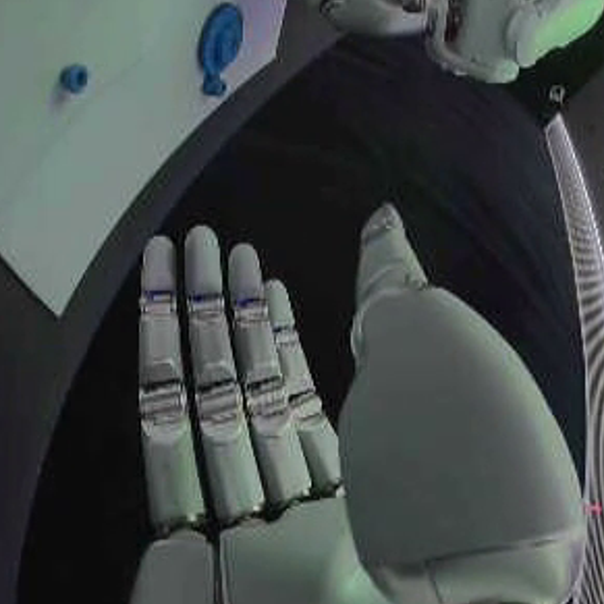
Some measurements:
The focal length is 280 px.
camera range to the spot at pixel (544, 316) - 1.048 m
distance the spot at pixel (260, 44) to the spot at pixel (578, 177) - 2.616 m
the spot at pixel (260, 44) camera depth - 0.326 m
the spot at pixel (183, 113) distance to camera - 0.266 m
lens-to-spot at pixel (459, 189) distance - 1.108 m
